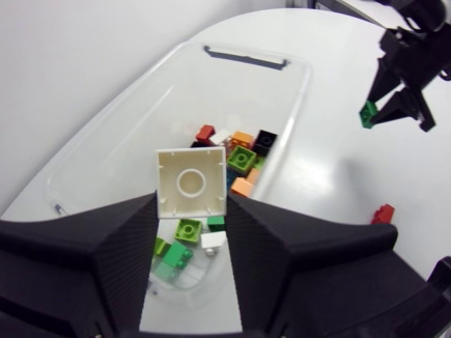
What's the minimum gripper opening that fits around the white duplo brick (m)? About 0.030 m
the depth at the white duplo brick (m)? About 0.104 m
